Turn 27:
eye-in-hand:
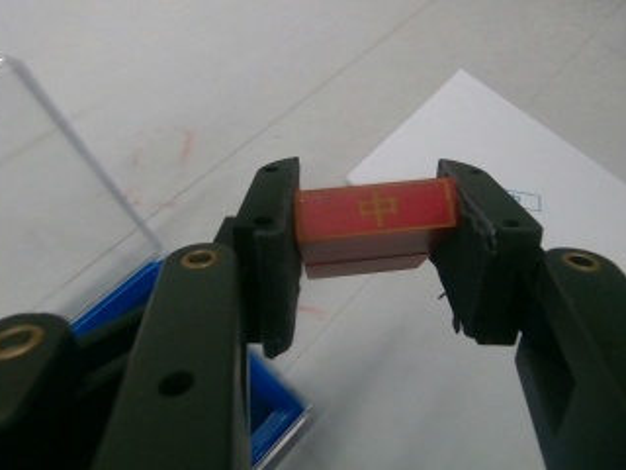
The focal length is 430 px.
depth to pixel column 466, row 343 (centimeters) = 18.1
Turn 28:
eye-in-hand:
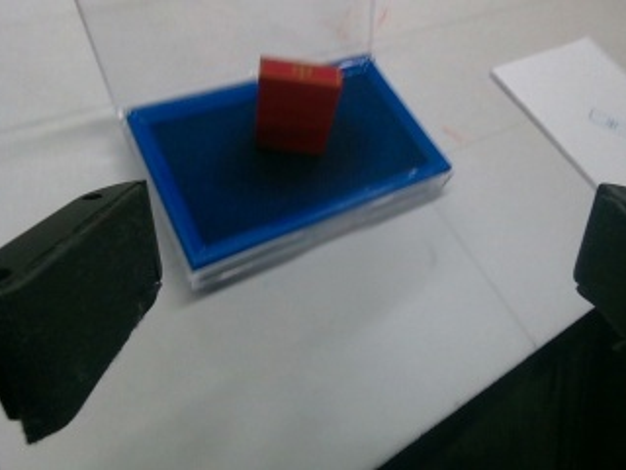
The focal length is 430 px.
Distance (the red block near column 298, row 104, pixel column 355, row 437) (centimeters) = 13.2
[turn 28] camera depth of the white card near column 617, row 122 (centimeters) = 27.0
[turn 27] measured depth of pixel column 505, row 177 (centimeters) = 21.8
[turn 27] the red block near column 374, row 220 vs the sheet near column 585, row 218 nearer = red block
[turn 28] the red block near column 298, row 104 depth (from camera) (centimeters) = 17.4
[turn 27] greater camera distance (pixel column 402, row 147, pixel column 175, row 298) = pixel column 402, row 147
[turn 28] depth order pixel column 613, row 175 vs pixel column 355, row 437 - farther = pixel column 613, row 175
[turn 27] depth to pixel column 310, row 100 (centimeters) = 23.1
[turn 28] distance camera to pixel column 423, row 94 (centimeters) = 25.2
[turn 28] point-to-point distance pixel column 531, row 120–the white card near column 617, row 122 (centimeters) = 6.8
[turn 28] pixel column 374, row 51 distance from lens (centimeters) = 26.4
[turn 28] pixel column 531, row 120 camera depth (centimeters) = 25.7
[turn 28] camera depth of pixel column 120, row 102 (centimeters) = 21.4
